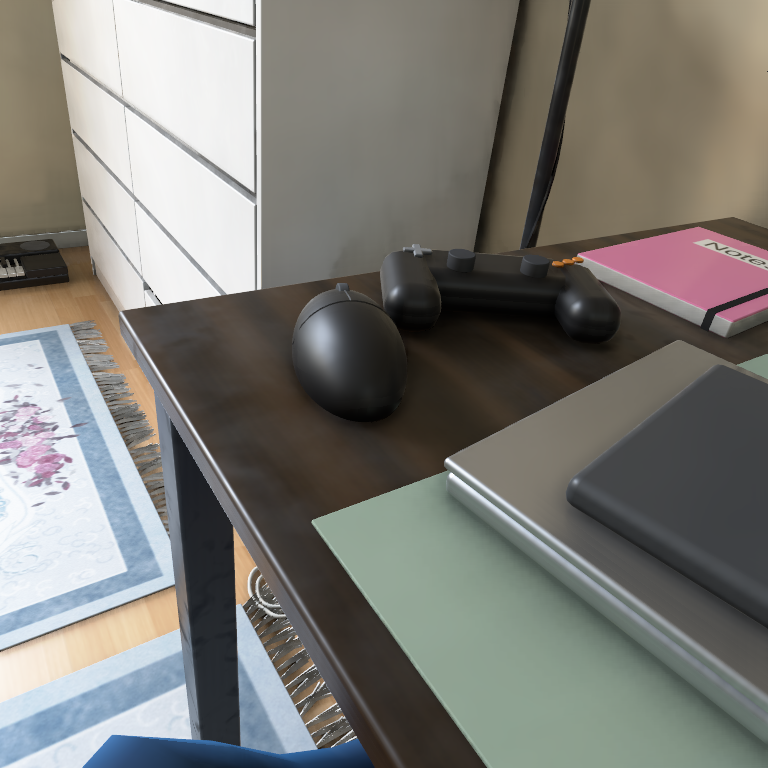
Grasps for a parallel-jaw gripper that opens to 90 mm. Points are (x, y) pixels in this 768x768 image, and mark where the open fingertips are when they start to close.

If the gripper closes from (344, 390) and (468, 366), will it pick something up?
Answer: No

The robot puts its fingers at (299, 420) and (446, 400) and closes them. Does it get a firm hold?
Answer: No

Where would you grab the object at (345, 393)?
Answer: [[278, 372], [412, 356]]

